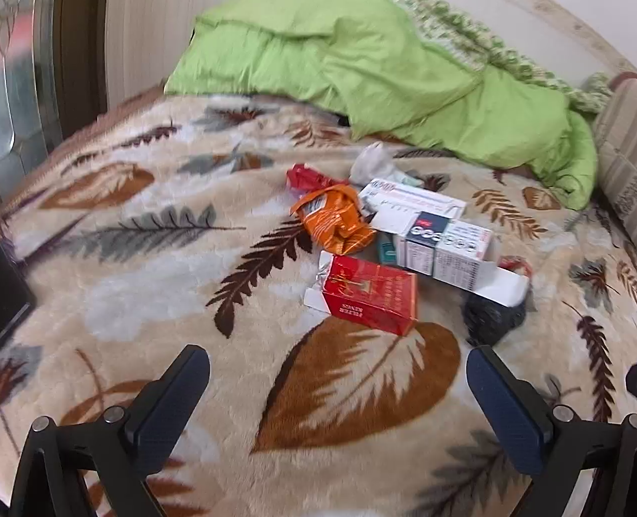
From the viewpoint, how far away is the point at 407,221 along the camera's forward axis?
260 millimetres

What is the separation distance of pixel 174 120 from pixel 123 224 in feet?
1.070

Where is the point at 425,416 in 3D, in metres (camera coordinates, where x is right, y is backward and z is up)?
(0.071, -0.181, -0.108)

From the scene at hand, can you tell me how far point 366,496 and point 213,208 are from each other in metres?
0.286

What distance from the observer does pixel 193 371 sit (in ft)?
0.320

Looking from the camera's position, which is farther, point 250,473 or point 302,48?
point 302,48

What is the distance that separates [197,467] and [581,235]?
2.130ft

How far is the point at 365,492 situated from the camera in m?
0.141

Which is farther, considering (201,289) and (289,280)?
(289,280)

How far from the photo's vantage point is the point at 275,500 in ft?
0.434

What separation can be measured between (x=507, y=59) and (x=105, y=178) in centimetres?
94.0

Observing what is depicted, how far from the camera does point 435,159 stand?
534 mm

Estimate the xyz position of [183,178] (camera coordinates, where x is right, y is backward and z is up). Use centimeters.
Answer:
(-16.8, -34.6, 9.9)

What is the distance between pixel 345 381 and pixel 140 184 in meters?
0.317

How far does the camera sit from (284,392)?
183mm

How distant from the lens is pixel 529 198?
0.506 m

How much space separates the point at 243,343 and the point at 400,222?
6.48 inches

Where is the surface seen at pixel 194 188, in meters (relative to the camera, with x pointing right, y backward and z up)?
(-0.142, -0.326, 0.079)

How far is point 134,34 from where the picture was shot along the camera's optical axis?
70.1cm

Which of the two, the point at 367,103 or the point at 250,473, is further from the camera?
the point at 367,103

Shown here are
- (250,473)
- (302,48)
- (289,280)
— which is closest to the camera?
(250,473)

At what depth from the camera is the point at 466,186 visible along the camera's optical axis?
0.479 m

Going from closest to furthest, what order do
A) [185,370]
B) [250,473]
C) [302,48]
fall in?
[185,370] → [250,473] → [302,48]
